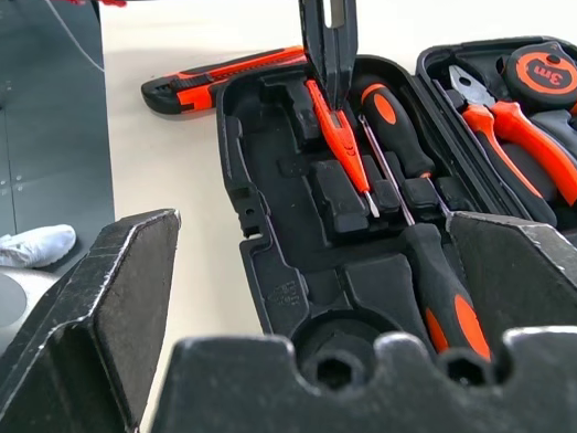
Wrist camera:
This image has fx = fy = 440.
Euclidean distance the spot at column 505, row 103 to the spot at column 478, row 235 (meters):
0.244
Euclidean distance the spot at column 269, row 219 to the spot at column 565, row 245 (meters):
0.185
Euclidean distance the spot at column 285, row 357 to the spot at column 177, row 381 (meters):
0.012
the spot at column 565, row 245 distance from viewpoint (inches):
2.8
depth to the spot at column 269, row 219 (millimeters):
247
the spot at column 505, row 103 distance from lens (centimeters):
29.3
